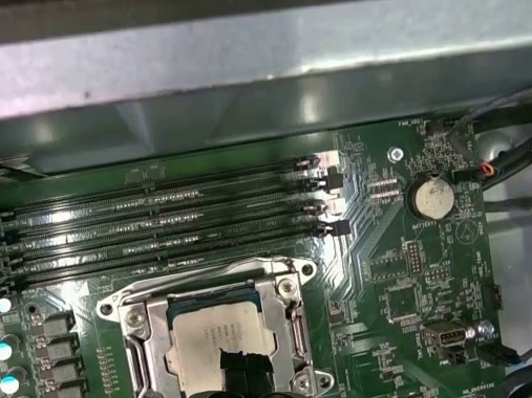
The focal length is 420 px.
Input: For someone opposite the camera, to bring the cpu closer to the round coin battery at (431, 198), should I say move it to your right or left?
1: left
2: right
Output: 1
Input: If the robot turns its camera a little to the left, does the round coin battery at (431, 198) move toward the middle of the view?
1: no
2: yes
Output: 1
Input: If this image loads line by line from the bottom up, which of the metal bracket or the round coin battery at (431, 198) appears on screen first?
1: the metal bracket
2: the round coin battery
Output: 1
